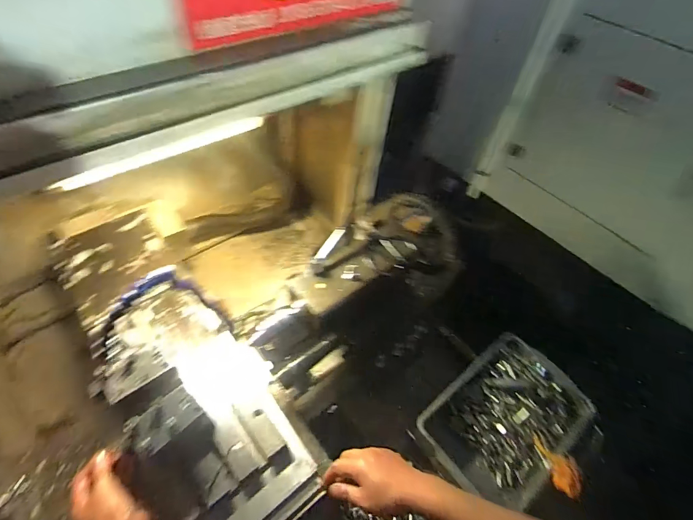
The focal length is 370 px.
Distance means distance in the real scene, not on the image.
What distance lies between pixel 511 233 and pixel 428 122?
59.8 centimetres

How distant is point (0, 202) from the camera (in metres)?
0.943

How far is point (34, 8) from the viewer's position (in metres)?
0.371

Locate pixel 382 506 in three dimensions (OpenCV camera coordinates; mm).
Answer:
(48, 326, 487)

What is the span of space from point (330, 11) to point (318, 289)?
0.458 m

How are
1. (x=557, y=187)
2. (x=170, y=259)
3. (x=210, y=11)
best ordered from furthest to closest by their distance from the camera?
1. (x=557, y=187)
2. (x=170, y=259)
3. (x=210, y=11)

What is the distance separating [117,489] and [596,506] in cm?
80.4

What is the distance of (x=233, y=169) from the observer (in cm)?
122.9

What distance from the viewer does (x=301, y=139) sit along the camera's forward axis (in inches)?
45.22

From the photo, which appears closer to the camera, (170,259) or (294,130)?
(170,259)

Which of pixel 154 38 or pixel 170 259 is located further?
pixel 170 259

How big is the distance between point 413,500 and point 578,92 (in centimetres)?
121.3

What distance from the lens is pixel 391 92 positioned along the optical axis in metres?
0.813

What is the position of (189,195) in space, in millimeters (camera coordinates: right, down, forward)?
(-510, -210, 1200)

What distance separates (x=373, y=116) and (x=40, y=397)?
1.037m

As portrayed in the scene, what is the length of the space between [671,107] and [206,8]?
3.546ft

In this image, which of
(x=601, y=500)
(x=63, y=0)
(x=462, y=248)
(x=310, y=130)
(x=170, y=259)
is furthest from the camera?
(x=462, y=248)

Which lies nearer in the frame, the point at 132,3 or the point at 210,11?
the point at 132,3

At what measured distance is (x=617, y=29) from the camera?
91.8 centimetres

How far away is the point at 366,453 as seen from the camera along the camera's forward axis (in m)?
0.549

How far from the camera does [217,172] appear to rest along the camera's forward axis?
1213 mm

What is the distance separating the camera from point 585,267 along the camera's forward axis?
1.290m

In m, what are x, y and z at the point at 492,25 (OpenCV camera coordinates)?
(0.489, -0.785, 1.234)
